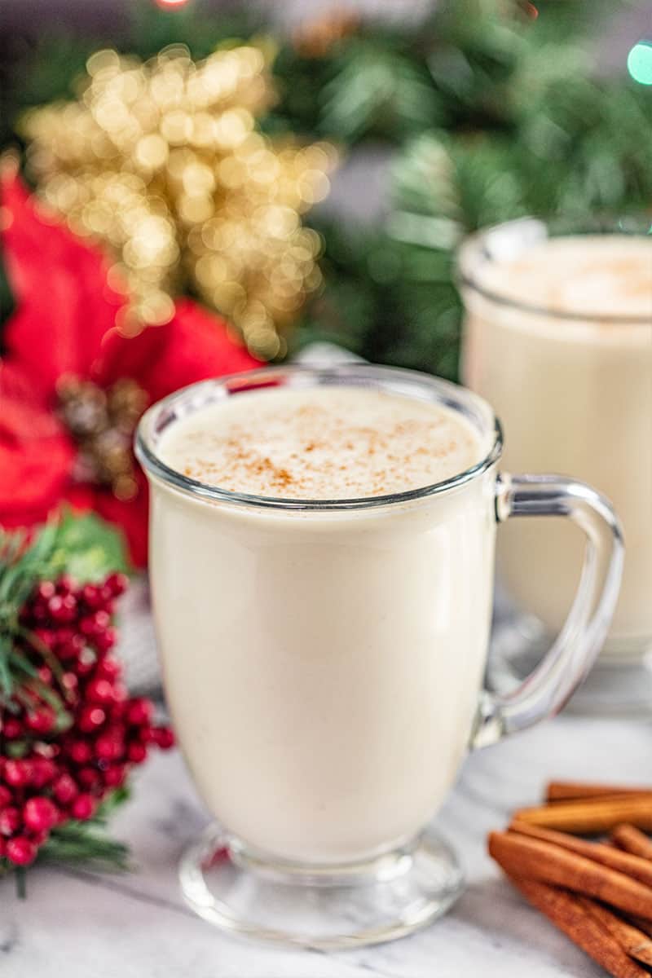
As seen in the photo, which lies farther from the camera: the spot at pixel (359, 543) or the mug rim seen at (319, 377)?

The mug rim seen at (319, 377).

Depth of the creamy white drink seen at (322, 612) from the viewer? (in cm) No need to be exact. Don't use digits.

Forty-eight centimetres.

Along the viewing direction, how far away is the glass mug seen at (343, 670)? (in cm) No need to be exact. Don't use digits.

Forty-nine centimetres.

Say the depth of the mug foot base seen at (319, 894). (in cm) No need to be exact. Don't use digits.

Fifty-two centimetres.

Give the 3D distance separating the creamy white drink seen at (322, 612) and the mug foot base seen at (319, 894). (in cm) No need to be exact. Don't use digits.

Eight centimetres.

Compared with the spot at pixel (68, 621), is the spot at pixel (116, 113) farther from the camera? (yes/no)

Yes.

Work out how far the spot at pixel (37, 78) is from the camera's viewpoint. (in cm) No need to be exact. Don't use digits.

Seventy-five centimetres.

